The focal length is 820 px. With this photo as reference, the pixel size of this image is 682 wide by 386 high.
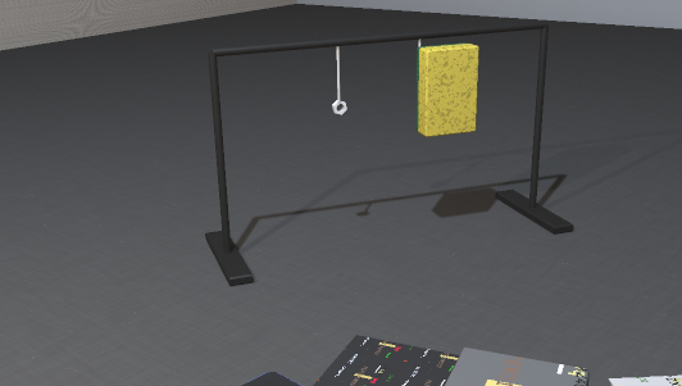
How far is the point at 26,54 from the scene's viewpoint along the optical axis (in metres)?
2.69

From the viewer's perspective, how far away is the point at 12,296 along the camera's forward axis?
38.27 inches

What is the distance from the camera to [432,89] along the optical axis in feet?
3.45

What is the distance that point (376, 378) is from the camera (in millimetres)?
671

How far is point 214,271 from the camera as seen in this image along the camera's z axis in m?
1.03

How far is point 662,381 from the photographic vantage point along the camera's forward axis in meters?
0.75

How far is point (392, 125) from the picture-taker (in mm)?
1702

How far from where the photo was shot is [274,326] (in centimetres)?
89.1

